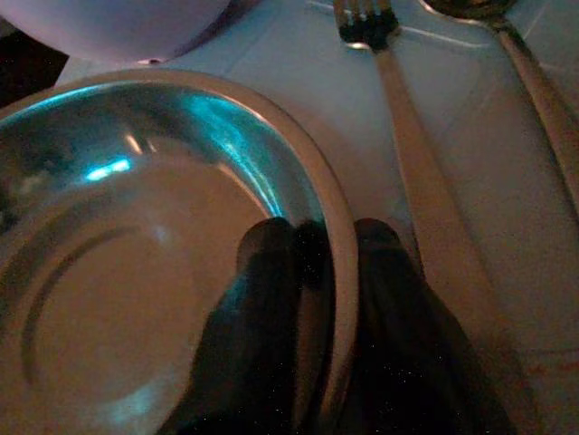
The distance separating the surface at (x=350, y=415) and the surface at (x=359, y=71) is roughly 0.11 m.
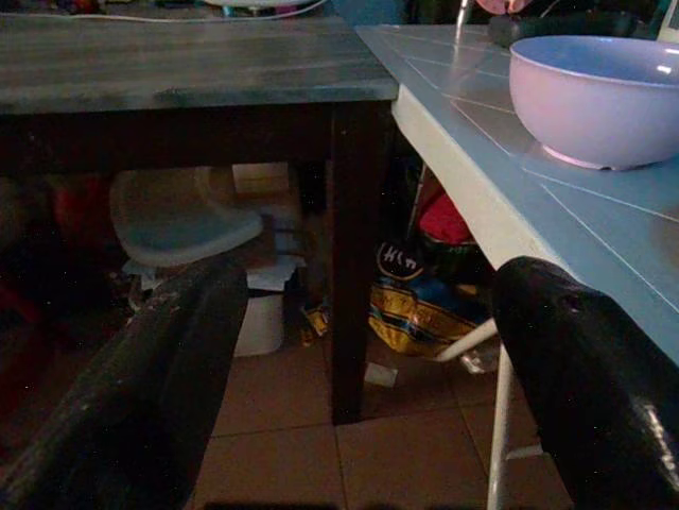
The distance separating the surface at (x=333, y=63) and the surface at (x=159, y=118) is roughly 0.20 m.
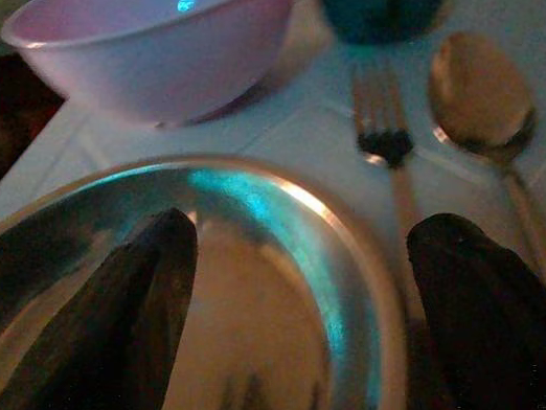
The distance separating the surface at (x=211, y=233) and the surface at (x=200, y=104) is roughly 0.07 m.
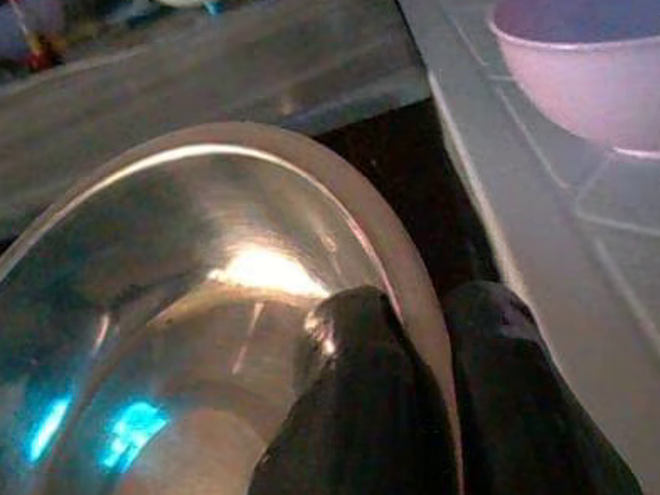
The distance separating the surface at (x=312, y=345) and the surface at (x=359, y=425) is roughly 0.02 m.
